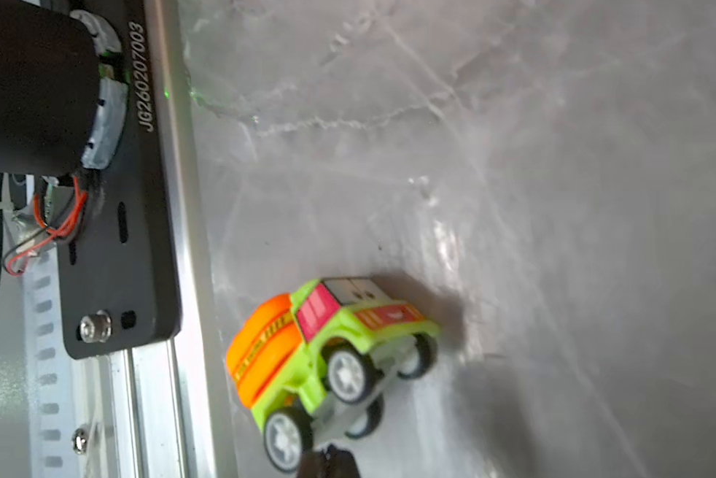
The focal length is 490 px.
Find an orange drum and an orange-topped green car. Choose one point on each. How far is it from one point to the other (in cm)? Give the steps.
Orange drum: pixel (267, 341), depth ≈ 12.1 cm
Orange-topped green car: pixel (321, 347), depth ≈ 11.1 cm
Difference across the image ≈ 1.3 cm
Depth difference = 12.1 − 11.1 = 1.0 cm
Distance = √(difference across the image² + depth difference²) = √(1.3² + 1.0²) = 1.6 cm
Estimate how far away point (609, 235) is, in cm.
10.0
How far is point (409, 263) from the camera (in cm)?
12.7
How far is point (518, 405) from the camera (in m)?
0.11
